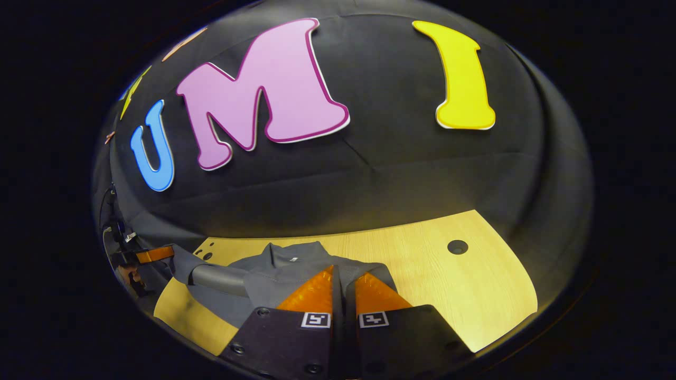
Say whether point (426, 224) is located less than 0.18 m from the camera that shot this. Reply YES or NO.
NO

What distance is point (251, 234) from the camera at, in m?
It's about 0.481 m away.

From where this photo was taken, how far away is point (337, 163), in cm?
I'd estimate 31.4 cm.

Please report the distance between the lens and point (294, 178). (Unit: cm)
About 33.5 cm from the camera.

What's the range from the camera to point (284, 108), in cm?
Depth: 24.2 cm.

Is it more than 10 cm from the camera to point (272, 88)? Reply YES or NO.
YES

